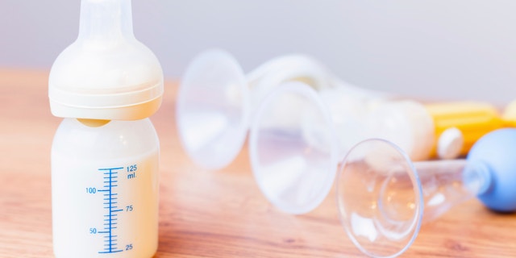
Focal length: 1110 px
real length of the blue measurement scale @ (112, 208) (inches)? The true length of the blue measurement scale @ (112, 208), not its pixel size, is 1.7 inches.
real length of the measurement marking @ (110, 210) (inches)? The true length of the measurement marking @ (110, 210), not its pixel size, is 1.7 inches.
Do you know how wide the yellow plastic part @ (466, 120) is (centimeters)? To fit around the yellow plastic part @ (466, 120), the fingers should spread 3.4 centimeters.
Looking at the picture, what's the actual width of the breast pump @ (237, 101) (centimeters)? In reality, the breast pump @ (237, 101) is 6.4 centimeters wide.
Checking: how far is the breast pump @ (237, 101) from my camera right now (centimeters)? From the viewpoint of this photo, the breast pump @ (237, 101) is 72.3 centimeters away.
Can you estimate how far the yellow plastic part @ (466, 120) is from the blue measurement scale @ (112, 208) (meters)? The straight-line distance between the blue measurement scale @ (112, 208) and the yellow plastic part @ (466, 120) is 0.275 meters.
